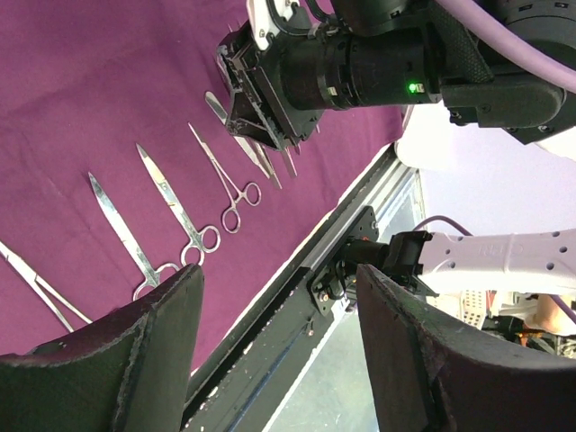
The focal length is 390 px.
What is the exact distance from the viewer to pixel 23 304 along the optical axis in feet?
0.885

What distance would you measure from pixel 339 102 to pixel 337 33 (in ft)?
0.147

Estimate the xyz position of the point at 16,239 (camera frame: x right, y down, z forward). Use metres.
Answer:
(-0.188, 0.016, 0.262)

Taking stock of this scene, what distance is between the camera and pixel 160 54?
33.2 centimetres

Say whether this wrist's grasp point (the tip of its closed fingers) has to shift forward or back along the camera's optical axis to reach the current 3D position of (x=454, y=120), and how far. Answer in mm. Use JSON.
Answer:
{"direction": "forward", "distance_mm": 82}

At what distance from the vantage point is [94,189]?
301 millimetres

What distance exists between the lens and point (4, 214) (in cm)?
25.4

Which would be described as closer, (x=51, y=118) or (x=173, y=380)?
(x=173, y=380)

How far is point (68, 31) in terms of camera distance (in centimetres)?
27.3

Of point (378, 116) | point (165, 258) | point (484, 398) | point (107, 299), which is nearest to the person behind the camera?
point (484, 398)

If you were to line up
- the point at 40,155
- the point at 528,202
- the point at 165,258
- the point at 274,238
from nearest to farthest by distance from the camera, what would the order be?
1. the point at 40,155
2. the point at 165,258
3. the point at 274,238
4. the point at 528,202

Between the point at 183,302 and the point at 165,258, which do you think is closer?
the point at 183,302

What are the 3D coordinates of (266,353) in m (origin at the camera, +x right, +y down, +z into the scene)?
(-0.027, 0.174, 0.491)

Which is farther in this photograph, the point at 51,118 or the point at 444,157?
the point at 444,157

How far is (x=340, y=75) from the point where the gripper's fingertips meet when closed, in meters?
0.161

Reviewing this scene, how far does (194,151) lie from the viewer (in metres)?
0.373

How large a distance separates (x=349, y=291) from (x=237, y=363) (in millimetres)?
217

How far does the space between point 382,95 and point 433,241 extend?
29.9 cm

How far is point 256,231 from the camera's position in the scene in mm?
453

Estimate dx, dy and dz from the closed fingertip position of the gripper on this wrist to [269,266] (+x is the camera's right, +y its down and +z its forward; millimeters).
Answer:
(-19, 43, 327)

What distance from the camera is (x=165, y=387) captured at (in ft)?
0.322

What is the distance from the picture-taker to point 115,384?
0.226ft

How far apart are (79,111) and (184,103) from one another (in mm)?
98

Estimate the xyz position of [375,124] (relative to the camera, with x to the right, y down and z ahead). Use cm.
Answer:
(14.5, -15.2, 64.8)

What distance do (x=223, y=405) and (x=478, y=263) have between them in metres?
0.331

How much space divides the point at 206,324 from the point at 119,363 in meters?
0.351

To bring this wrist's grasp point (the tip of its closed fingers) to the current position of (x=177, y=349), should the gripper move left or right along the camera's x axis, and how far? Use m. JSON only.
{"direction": "left", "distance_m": 0.028}
